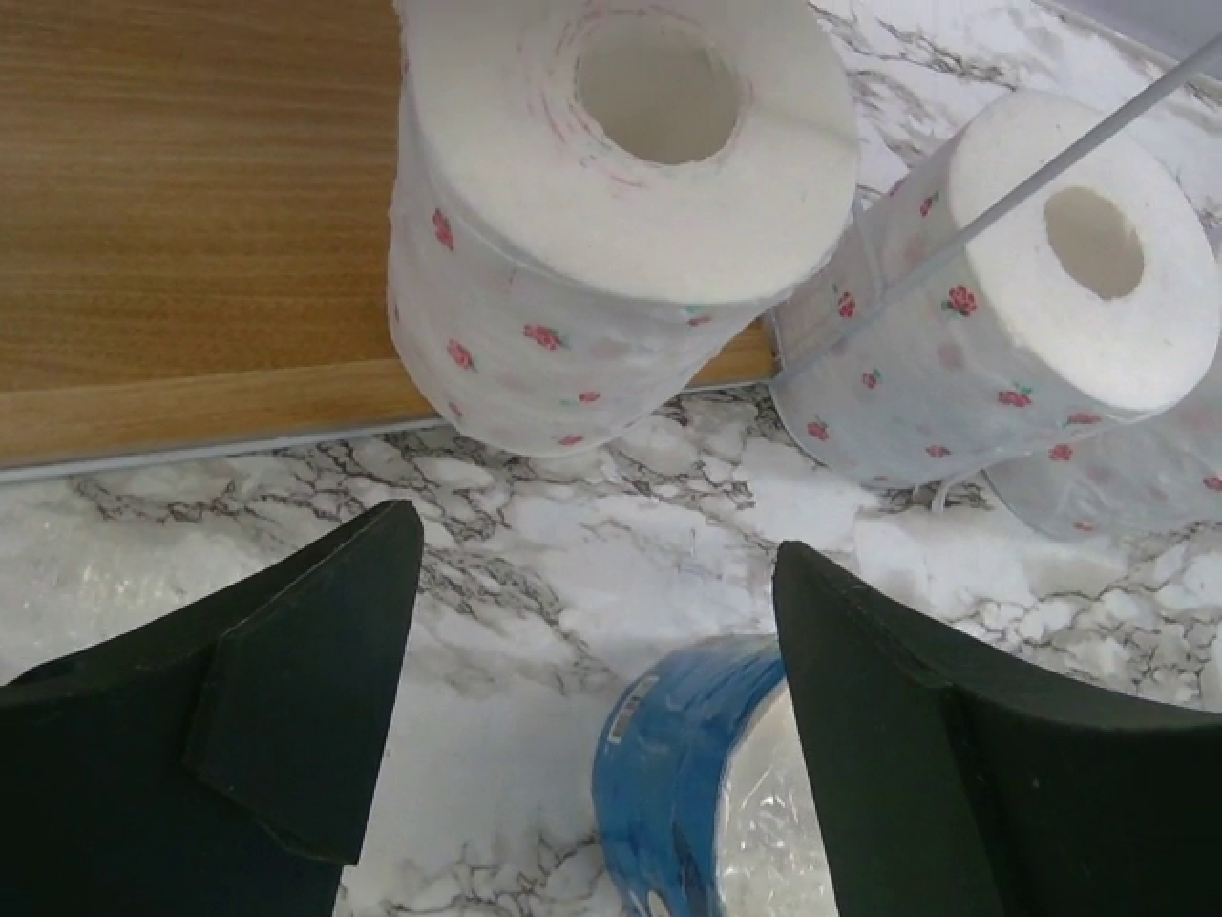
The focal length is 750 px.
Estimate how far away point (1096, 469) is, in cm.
29.5
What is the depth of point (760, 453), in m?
0.307
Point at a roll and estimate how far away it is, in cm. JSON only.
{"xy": [1072, 323], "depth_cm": 21.7}
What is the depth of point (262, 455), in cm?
24.5
